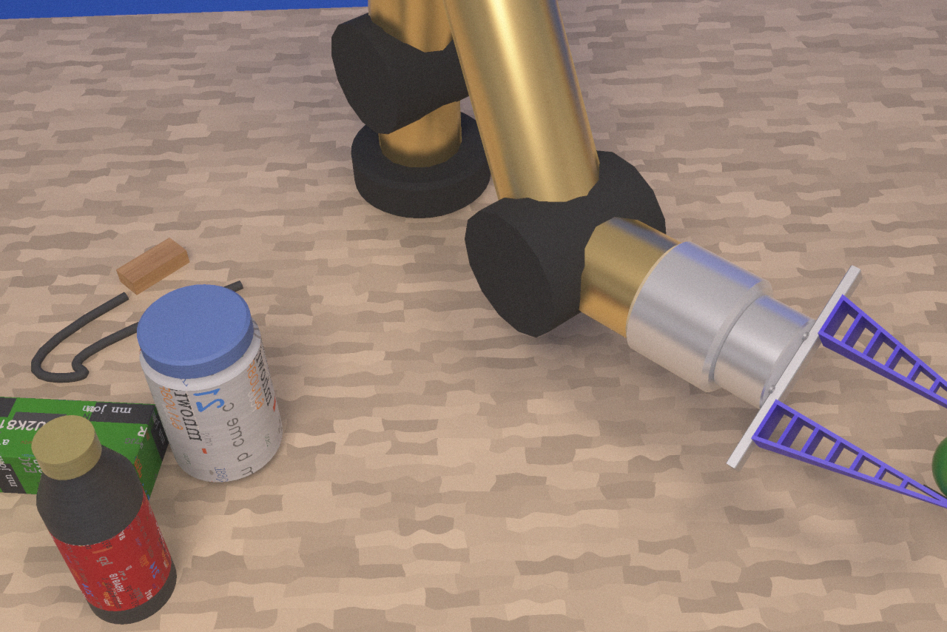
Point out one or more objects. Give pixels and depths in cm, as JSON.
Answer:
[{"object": "bottle", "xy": [101, 522], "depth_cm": 54.6}]

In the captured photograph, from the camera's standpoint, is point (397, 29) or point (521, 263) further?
point (397, 29)

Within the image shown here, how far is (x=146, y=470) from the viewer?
0.663m

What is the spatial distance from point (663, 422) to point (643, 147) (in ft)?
0.956

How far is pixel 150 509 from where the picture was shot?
1.928 feet

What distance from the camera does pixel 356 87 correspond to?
0.800 metres

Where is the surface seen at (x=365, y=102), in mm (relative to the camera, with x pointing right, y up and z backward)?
(-79, 157, -800)

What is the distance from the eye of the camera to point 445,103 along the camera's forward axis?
2.640 feet

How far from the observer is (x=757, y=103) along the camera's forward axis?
0.945 metres

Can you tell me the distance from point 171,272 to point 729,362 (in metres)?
0.431

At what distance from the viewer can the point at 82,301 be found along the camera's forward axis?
79.3cm

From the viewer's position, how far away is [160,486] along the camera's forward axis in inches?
26.64

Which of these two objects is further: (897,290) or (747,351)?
(897,290)

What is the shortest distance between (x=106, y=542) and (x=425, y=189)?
373 mm

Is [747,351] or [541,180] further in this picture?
[541,180]

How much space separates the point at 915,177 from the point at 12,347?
2.288 ft

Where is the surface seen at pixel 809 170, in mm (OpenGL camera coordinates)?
(271, 117, -879)

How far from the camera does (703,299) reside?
587mm
